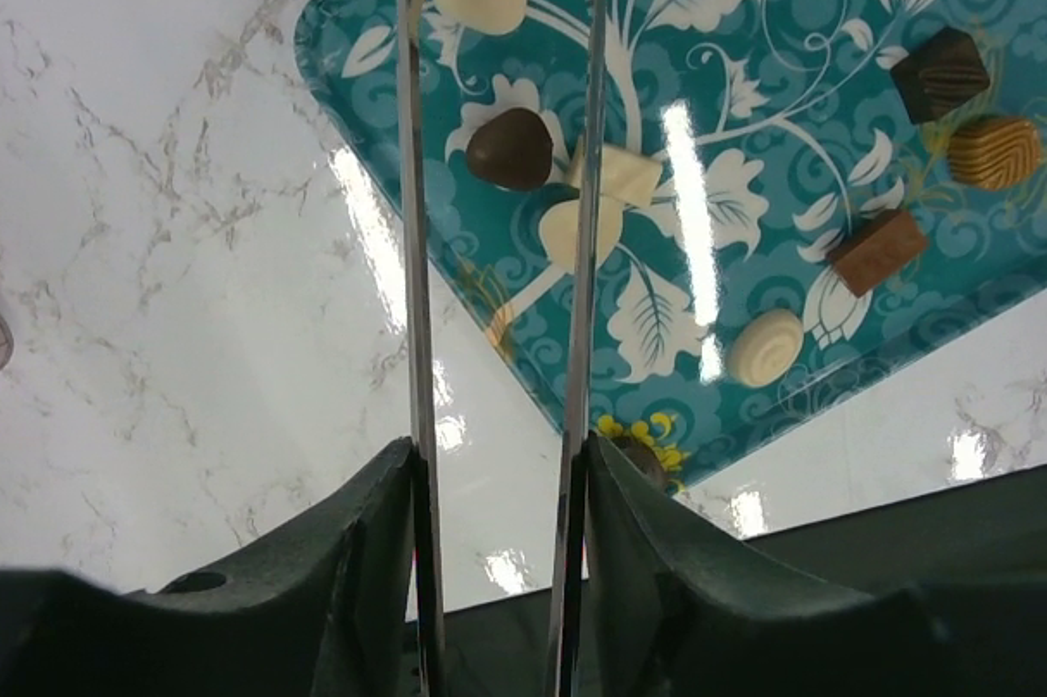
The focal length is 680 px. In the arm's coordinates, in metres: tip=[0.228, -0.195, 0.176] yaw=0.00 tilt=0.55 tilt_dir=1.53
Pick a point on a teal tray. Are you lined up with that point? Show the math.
Teal tray: at (761, 52)
Going straight down, the gripper lands at: (493, 292)
Error right in the picture: about 0.108 m
Error up in the picture: about 0.098 m
Picture right, in the arm's axes = (cos(yaw), sin(yaw)) = (cos(0.00), sin(0.00)) = (1.000, 0.000)
Picture up, in the arm's axes = (-sin(yaw), cos(yaw)) = (0.000, 1.000)
Move = error right * picture right + error up * picture up = 0.108 * (1.000, 0.000) + 0.098 * (0.000, 1.000) = (0.108, 0.098) m
Target = tip + move = (0.228, -0.195) + (0.108, 0.098) = (0.336, -0.097) m
Length of the move = sqrt(0.108^2 + 0.098^2) = 0.146 m
Lined up (within 0.02 m)? 0.146 >= 0.02, so no
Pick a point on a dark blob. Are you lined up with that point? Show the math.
Dark blob: at (507, 156)
Going straight down, the gripper lands at: (493, 292)
Error right in the picture: about 0.007 m
Error up in the picture: about 0.059 m
Picture right, in the arm's axes = (cos(yaw), sin(yaw)) = (cos(0.00), sin(0.00)) = (1.000, 0.000)
Picture up, in the arm's axes = (-sin(yaw), cos(yaw)) = (0.000, 1.000)
Move = error right * picture right + error up * picture up = 0.007 * (1.000, 0.000) + 0.059 * (0.000, 1.000) = (0.007, 0.059) m
Target = tip + move = (0.228, -0.195) + (0.007, 0.059) = (0.235, -0.136) m
Length of the move = sqrt(0.007^2 + 0.059^2) = 0.059 m
Lined up (within 0.02 m)? 0.059 >= 0.02, so no
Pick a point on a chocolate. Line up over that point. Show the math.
Chocolate: at (940, 75)
Going straight down, the gripper lands at: (493, 292)
Error right in the picture: about 0.174 m
Error up in the picture: about 0.089 m
Picture right, in the arm's axes = (cos(yaw), sin(yaw)) = (cos(0.00), sin(0.00)) = (1.000, 0.000)
Picture up, in the arm's axes = (-sin(yaw), cos(yaw)) = (0.000, 1.000)
Move = error right * picture right + error up * picture up = 0.174 * (1.000, 0.000) + 0.089 * (0.000, 1.000) = (0.174, 0.089) m
Target = tip + move = (0.228, -0.195) + (0.174, 0.089) = (0.402, -0.106) m
Length of the move = sqrt(0.174^2 + 0.089^2) = 0.195 m
Already lined up (within 0.02 m)? 0.195 >= 0.02, so no
